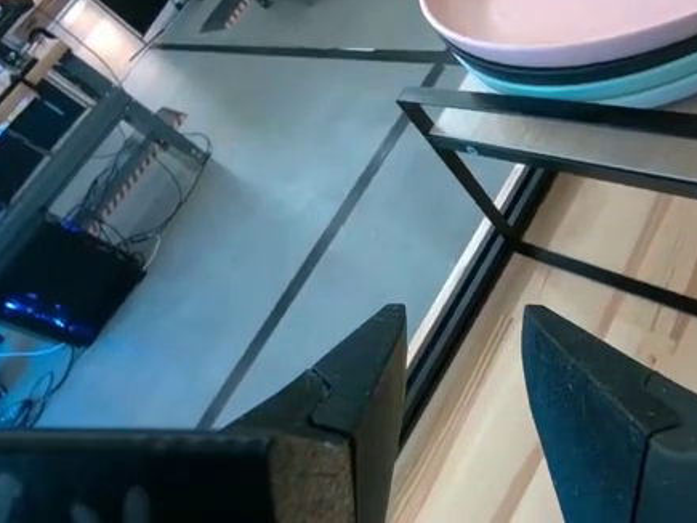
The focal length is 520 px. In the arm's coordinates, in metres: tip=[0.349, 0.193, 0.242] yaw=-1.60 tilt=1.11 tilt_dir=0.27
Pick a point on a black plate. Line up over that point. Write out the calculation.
Black plate: pixel (521, 74)
Spot straight below the gripper: below the picture
Offset right in the picture ~ 0.011 m
Offset up in the picture ~ 0.149 m
Picture right, in the arm's axes = (cos(yaw), sin(yaw)) = (cos(-1.60), sin(-1.60)) = (-0.029, -1.000)
Picture up, in the arm's axes = (-sin(yaw), cos(yaw)) = (1.000, -0.029)
Move = offset right * picture right + offset up * picture up = 0.011 * (-0.029, -1.000) + 0.149 * (1.000, -0.029) = (0.149, -0.015) m
Goal = tip + move = (0.349, 0.193) + (0.149, -0.015) = (0.498, 0.178) m
Length of the move = sqrt(0.149**2 + (-0.015)**2) = 0.150 m
Lined up already (within 0.02 m)? 0.150 >= 0.02, so no
